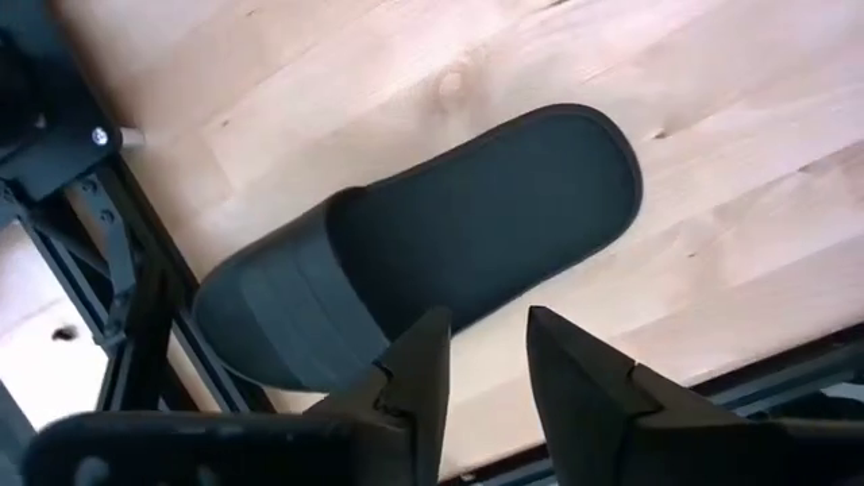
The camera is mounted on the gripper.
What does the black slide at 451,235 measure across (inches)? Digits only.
4

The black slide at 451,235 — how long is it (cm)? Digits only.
26

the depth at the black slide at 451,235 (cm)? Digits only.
23

